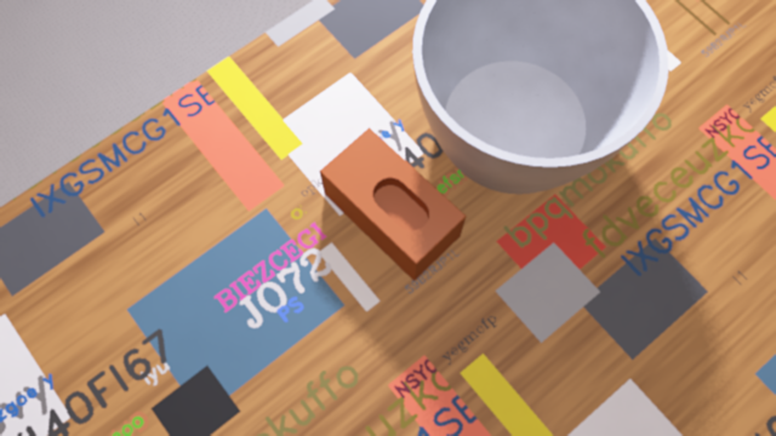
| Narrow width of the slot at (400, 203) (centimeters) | 2.0 cm |
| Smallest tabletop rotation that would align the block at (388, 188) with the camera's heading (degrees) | 44 degrees |
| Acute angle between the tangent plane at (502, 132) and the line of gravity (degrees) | 90 degrees |
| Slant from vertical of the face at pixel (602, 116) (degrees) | 17 degrees |
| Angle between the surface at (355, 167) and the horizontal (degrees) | 0 degrees |
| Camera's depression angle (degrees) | 70 degrees |
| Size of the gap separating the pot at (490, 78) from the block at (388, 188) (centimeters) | 1.9 cm |
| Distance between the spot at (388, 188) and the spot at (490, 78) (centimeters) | 10.9 cm |
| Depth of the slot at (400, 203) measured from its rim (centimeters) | 1.1 cm |
